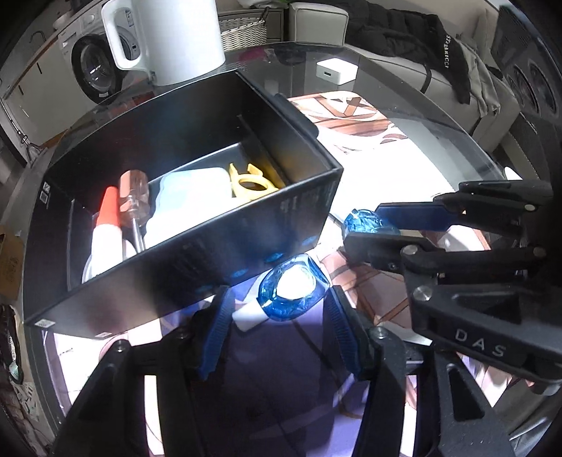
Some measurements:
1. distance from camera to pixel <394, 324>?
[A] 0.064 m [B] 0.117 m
B
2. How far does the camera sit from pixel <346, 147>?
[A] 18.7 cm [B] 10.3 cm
A
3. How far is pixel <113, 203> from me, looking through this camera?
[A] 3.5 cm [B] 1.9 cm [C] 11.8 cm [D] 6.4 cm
C
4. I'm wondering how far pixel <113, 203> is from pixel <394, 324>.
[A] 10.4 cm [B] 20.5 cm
B
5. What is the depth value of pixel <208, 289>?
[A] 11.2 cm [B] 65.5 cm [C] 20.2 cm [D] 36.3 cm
A
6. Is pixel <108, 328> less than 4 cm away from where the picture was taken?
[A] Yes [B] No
B
